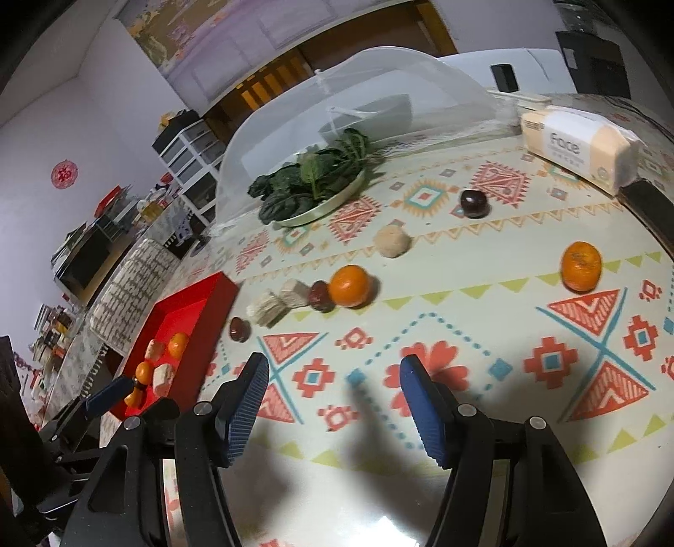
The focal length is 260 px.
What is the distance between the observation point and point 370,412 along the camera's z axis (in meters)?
0.150

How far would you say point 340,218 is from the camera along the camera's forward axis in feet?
1.075

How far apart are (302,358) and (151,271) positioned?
81.2 centimetres

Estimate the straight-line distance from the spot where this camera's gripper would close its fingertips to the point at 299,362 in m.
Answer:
0.085

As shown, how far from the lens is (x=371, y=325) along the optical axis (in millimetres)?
195

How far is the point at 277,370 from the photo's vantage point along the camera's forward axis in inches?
8.34

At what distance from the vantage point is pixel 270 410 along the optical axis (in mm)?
187

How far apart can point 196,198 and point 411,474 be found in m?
1.841

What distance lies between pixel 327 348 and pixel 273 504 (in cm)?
13.1

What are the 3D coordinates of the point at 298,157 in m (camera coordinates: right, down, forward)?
(-0.084, -0.319, 0.559)

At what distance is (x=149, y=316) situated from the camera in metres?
0.402

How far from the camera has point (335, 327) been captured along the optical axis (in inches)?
8.36

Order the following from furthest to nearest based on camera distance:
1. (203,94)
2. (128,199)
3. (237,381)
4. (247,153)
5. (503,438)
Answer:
1. (128,199)
2. (203,94)
3. (247,153)
4. (237,381)
5. (503,438)

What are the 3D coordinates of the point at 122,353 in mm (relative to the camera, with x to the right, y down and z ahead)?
(-658, 198, 591)

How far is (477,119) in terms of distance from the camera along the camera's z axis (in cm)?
27.7

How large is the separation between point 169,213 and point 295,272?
1.585 meters

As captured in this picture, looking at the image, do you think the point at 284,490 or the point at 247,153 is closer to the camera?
the point at 284,490

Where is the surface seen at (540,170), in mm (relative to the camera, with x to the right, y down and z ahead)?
(236, -137, 199)

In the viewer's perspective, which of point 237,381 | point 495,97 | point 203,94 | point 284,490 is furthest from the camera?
point 203,94

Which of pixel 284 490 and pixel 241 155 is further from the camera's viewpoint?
pixel 241 155

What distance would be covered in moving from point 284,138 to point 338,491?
624mm

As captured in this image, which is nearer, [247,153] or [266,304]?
[266,304]

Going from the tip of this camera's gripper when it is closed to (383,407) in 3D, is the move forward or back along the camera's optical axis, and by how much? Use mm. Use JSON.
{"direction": "forward", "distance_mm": 20}

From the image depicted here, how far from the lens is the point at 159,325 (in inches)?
16.40

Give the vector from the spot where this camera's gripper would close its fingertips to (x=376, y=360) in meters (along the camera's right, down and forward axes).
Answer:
(0.029, 0.012, 0.045)

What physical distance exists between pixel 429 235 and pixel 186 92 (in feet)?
5.996

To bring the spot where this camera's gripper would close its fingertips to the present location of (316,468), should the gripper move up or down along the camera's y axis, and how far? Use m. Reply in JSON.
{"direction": "down", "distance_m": 0.080}
